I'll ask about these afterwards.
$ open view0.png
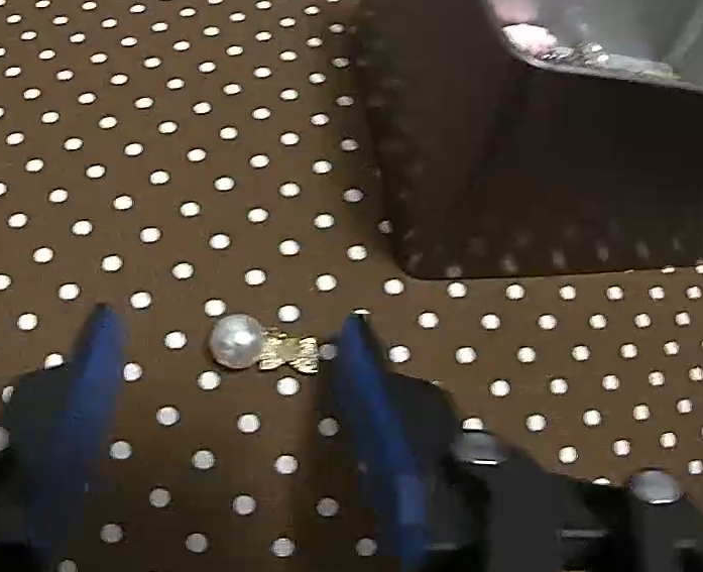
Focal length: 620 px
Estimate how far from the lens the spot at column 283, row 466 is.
Roughly 4.8 in.
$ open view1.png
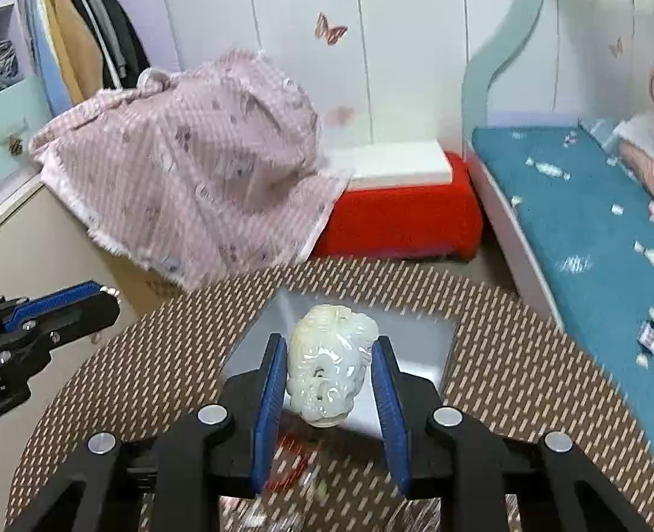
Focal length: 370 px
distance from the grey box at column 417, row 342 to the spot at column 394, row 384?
Roughly 5.8 in.
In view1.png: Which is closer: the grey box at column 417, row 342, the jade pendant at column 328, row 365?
The jade pendant.
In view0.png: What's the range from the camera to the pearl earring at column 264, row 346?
Roughly 5.0 in.
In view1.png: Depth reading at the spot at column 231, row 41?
Roughly 47.9 in.
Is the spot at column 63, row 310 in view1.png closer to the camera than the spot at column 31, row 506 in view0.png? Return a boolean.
False
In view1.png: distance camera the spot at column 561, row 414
Roughly 9.0 in.
